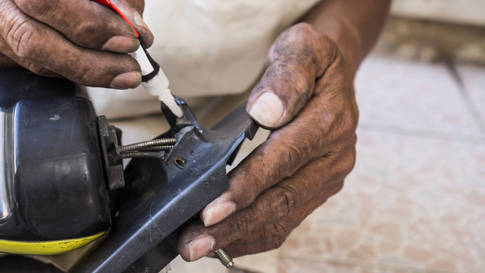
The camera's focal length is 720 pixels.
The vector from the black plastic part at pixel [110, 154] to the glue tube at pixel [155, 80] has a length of 4.3 cm.
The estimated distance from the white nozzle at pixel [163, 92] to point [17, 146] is 7.8 cm.
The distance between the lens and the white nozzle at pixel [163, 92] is 35.5 cm.
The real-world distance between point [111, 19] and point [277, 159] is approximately 10.2 cm.
